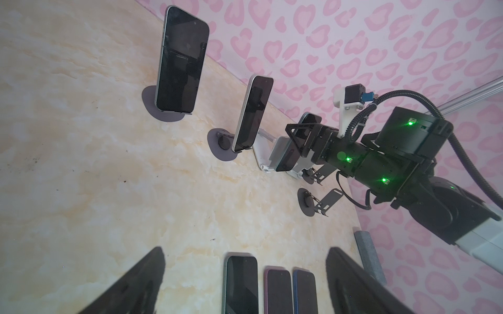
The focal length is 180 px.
Query: how far away is the phone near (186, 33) from the gripper's fingertips in x, y and z? use millimeters and camera axes x right, y forward, z up, measuring from the fingertips.
Result: (-93, 178, 230)
